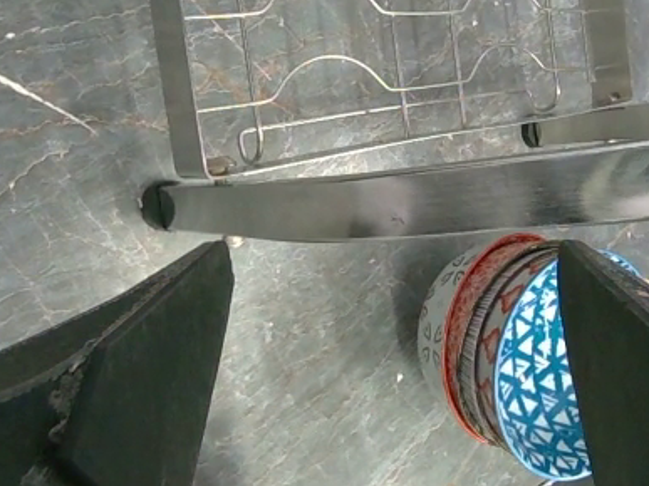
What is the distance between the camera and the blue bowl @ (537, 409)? Roughly 0.306 m
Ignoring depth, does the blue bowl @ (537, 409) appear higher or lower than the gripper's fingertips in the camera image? Lower
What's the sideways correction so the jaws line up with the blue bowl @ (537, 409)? Right by 0.067 m
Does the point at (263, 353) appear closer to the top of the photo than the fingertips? No
